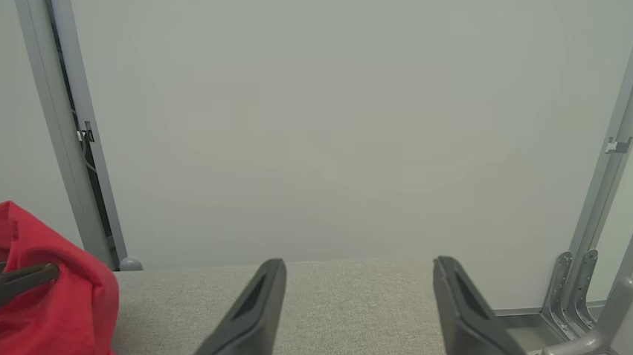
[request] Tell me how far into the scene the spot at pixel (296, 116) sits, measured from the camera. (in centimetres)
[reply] 67.0
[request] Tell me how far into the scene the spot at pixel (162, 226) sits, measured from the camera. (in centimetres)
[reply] 71.4
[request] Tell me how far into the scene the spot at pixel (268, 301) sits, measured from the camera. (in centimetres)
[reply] 8.7
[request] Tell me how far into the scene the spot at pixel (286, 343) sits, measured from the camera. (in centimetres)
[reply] 30.9
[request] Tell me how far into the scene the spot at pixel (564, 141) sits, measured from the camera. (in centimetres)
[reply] 70.2
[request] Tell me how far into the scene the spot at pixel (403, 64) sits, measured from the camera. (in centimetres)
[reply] 65.3
